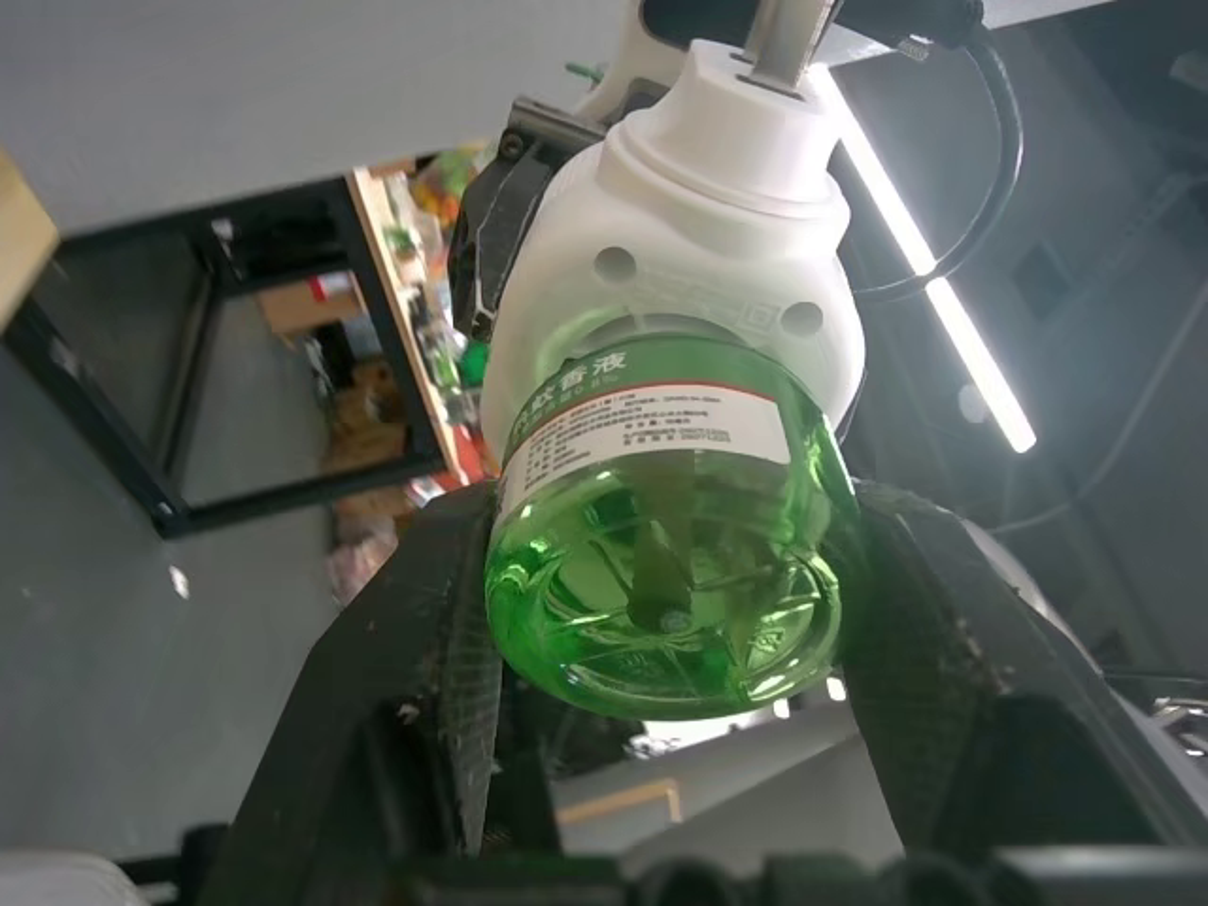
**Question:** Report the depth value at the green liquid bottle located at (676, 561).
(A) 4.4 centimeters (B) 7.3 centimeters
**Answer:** B

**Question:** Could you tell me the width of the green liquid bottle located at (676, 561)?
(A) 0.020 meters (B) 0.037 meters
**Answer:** B

